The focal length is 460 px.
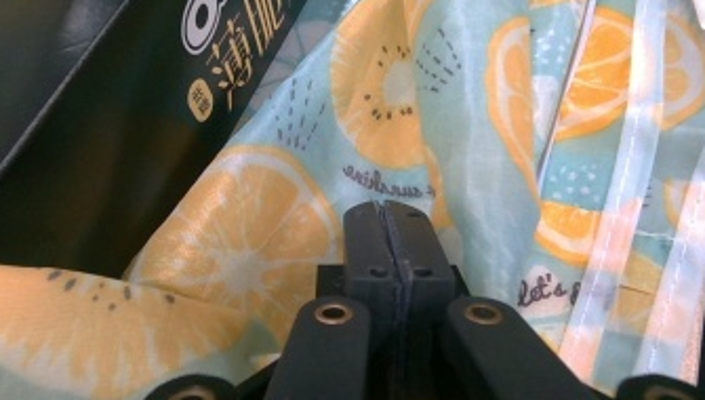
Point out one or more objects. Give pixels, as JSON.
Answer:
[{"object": "printed cloth", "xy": [247, 247]}, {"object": "black box", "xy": [47, 97]}]

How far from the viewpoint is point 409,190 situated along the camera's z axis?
11.5 centimetres

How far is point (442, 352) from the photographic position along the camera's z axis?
0.076 metres

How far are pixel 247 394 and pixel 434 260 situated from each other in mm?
40

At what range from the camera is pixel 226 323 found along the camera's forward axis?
0.086 meters

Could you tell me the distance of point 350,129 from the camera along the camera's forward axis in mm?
122

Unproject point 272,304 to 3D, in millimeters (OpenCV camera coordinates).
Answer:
(-18, 23, 98)

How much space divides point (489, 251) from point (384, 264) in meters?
0.024

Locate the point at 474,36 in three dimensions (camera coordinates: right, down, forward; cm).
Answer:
(2.7, -3.6, 10.3)

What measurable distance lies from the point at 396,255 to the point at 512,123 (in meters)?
0.039

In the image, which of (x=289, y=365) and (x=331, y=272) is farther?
(x=331, y=272)

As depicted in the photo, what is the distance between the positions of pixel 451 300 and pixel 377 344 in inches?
0.59

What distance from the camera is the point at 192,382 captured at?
2.36 inches

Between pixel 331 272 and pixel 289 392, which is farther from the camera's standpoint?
pixel 331 272

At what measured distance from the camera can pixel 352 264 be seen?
0.271 ft

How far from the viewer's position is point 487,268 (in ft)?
0.306

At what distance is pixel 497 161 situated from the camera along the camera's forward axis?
97mm
